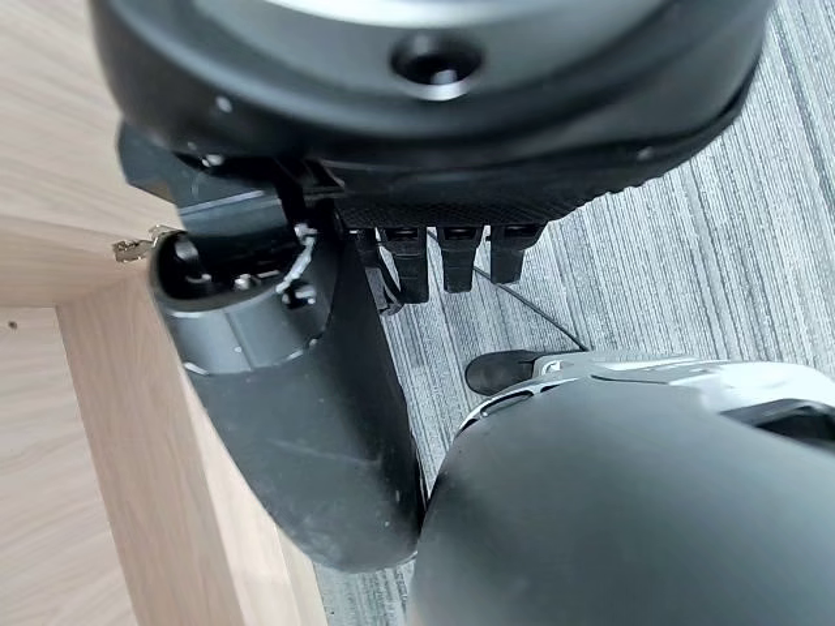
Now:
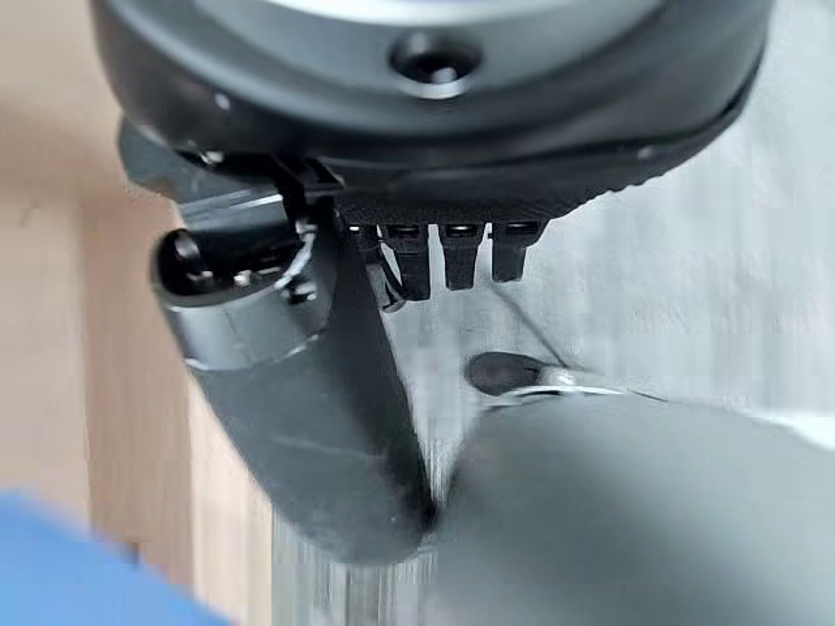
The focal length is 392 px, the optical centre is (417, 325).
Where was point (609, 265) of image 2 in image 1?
[587, 256]
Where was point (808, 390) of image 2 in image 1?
[800, 345]
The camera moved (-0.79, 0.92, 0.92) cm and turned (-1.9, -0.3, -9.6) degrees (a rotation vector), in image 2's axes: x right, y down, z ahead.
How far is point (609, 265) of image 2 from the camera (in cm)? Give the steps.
In image 1: (587, 256)
Lens distortion: small
Corrected for the turn = (587, 256) rotated by (1.9, 0.3, 9.6) degrees = (601, 272)
Parallax in x = 601 - 609 = -8 px, too small to triangulate
Depth ≈ 54.5 cm
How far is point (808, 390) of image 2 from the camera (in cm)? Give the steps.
In image 1: (800, 345)
Lens distortion: small
Corrected for the turn = (800, 345) rotated by (1.9, 0.3, 9.6) degrees = (795, 396)
Parallax in x = 795 - 808 = -13 px
Pixels from centre = 795 - 417 = 378 px
Depth = (focal length * move right - pixels from centre * move ahead) / parallax = (392 * (-0.79) - 378 * 0.92) / (-13) = (-309.68 - 347.76) / (-13) = -657.44 / (-13) = 50.6 cm
